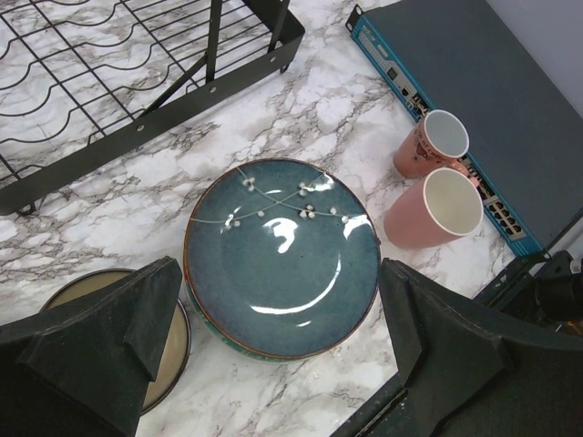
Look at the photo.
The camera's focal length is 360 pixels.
Which vertical rule-of-thirds line is the mug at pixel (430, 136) farther from: right or left?
1. right 2. left
2
To bring the mug and the gripper together by moving only the gripper, which way should it go in the camera view: right or left?
1. left 2. right
2
